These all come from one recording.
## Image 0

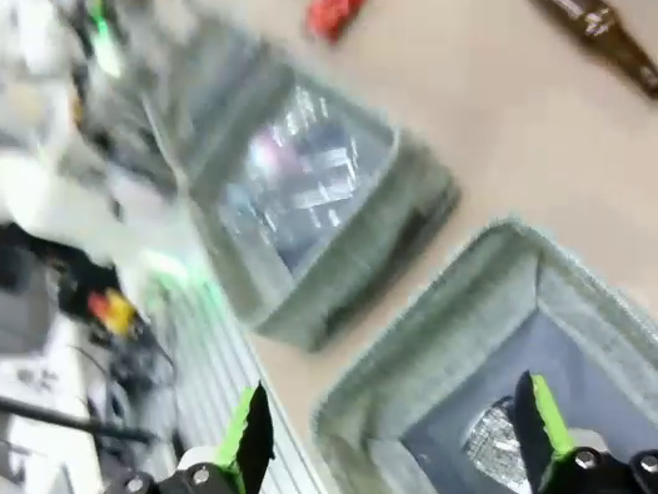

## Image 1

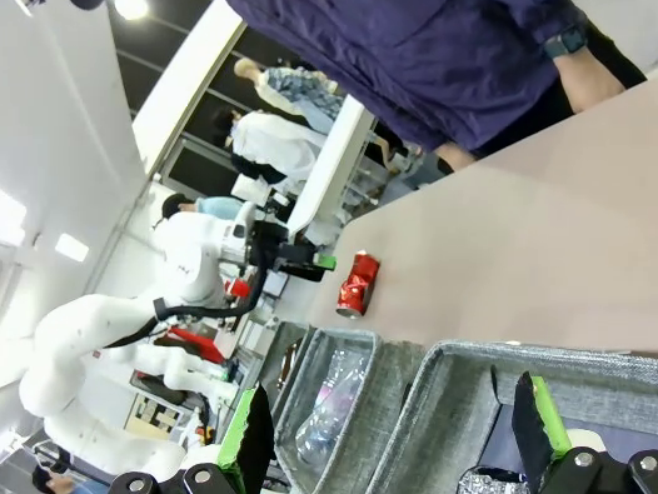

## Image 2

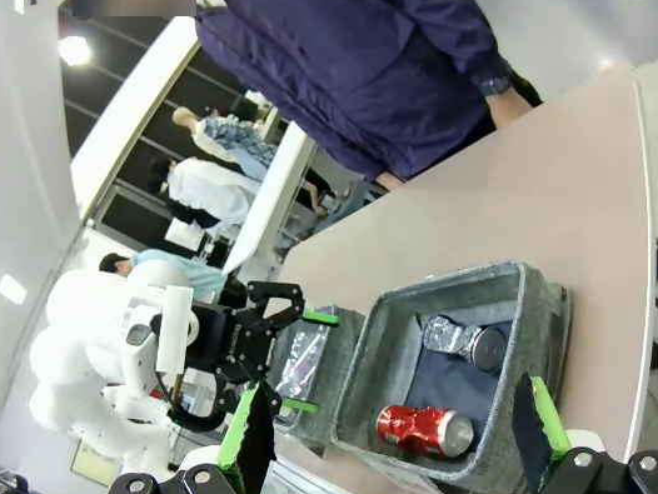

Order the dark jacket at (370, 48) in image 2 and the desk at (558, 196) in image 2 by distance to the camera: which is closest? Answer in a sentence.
Out of the dark jacket at (370, 48) in image 2 and the desk at (558, 196) in image 2, closest to the camera is the desk.
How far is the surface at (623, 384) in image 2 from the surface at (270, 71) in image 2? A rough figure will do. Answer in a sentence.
A straight line from the surface at (623, 384) in image 2 to the surface at (270, 71) in image 2 would be 78 cm long.
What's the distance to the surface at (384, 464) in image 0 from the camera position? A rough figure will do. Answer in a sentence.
Along the camera's viewing axis, the surface at (384, 464) in image 0 is 34 cm out.
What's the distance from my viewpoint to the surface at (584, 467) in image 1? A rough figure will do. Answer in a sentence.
Relative to the camera, the surface at (584, 467) in image 1 sits at a depth of 7 cm.
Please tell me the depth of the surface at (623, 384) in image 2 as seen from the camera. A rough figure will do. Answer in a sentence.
The estimated depth of the surface at (623, 384) in image 2 from the camera is 33 cm.
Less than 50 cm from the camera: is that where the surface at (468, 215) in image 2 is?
No.
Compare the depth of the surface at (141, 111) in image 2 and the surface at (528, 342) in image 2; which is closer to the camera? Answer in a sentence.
Between the surface at (528, 342) in image 2 and the surface at (141, 111) in image 2, the nearer to the camera turns out to be the surface at (528, 342) in image 2.
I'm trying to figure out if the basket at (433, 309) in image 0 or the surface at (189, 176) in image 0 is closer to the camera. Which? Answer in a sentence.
Checking the basket at (433, 309) in image 0 against the surface at (189, 176) in image 0, the one with less depth is the basket at (433, 309) in image 0.
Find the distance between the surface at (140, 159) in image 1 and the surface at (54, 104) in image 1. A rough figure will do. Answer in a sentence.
The Euclidean distance from the surface at (140, 159) in image 1 to the surface at (54, 104) in image 1 measures 269 cm.
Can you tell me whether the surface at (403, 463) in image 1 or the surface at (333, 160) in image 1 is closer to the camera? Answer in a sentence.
Looking at the surface at (403, 463) in image 1 and the surface at (333, 160) in image 1, what sits nearer the lens is the surface at (403, 463) in image 1.
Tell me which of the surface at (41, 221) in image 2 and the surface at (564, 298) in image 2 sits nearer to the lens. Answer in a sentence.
The nearer to the camera, of the surface at (41, 221) in image 2 and the surface at (564, 298) in image 2, is the surface at (564, 298) in image 2.
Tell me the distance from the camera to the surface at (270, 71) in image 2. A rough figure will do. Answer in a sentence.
The depth at the surface at (270, 71) in image 2 is 84 cm.
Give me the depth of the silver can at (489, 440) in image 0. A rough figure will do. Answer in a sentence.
From where the picture was taken, the silver can at (489, 440) in image 0 is about 26 cm away.
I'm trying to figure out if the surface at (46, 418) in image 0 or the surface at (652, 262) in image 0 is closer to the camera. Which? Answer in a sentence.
Between the surface at (46, 418) in image 0 and the surface at (652, 262) in image 0, the one that comes first in depth is the surface at (652, 262) in image 0.
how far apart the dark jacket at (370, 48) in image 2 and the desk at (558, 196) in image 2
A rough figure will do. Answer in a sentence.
The straight-line distance between the dark jacket at (370, 48) in image 2 and the desk at (558, 196) in image 2 is 40 cm.
